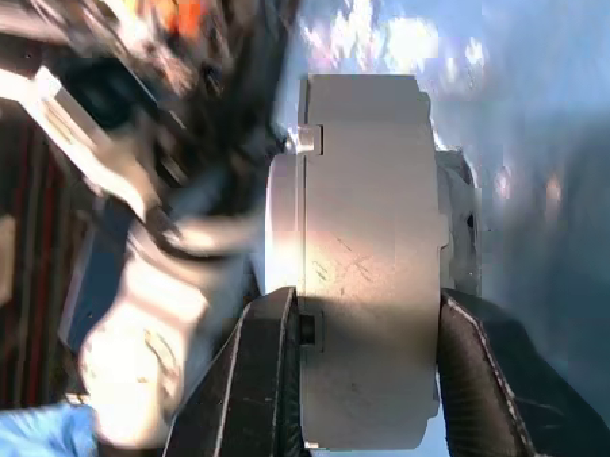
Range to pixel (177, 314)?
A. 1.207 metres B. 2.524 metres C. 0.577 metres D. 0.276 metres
D

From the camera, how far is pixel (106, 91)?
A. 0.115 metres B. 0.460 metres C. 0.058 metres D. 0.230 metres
D

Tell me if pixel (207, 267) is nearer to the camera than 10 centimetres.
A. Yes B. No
B

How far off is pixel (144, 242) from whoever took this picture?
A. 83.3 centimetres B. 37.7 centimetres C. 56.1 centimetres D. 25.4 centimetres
D

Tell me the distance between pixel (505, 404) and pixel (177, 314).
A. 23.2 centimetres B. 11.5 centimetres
A

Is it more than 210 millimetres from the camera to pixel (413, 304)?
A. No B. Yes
A

